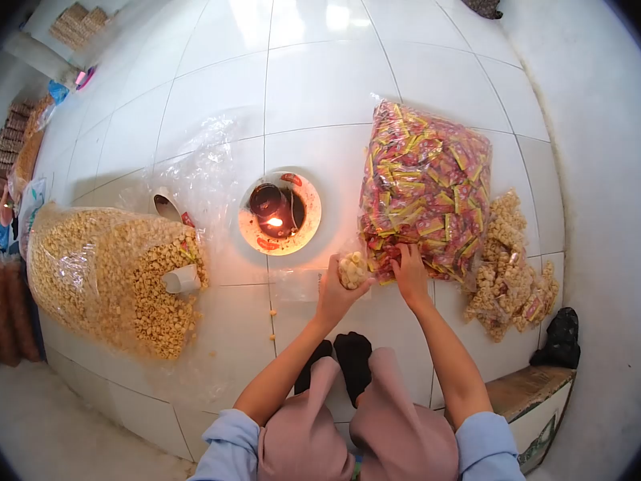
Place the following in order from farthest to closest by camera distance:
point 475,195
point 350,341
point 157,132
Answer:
point 157,132 → point 350,341 → point 475,195

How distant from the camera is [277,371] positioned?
318 millimetres

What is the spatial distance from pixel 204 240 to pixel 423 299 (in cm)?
52.5

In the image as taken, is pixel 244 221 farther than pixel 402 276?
Yes

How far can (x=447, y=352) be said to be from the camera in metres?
0.312

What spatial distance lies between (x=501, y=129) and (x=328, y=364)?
2.864ft

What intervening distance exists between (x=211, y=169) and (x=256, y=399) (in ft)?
1.795

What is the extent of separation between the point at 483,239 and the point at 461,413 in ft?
1.377

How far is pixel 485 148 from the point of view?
462 mm

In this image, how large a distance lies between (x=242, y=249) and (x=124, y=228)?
13.44 inches

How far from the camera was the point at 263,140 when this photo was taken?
626mm

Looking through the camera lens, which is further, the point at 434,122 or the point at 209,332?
the point at 209,332

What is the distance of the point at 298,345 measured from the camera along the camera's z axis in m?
0.353

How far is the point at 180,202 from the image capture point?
56.0 centimetres

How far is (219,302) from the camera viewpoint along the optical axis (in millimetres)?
564

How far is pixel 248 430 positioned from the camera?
23.0 centimetres

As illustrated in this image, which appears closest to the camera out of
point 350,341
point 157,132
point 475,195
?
point 475,195

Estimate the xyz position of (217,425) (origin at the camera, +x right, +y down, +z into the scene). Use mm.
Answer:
(-134, 239, 231)

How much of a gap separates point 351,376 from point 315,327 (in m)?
0.226

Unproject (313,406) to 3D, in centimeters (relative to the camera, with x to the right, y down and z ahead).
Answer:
(-0.8, 20.4, 25.4)

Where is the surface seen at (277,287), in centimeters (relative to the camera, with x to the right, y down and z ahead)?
(-10.0, 11.0, 56.3)

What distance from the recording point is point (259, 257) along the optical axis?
58.1 cm

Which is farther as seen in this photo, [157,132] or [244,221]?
[157,132]
